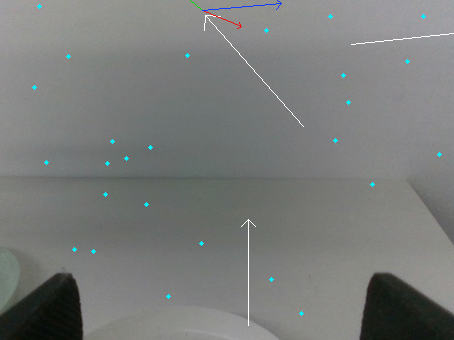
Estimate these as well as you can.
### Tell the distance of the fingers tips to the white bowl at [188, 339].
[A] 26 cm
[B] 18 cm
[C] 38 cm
[A] 26 cm

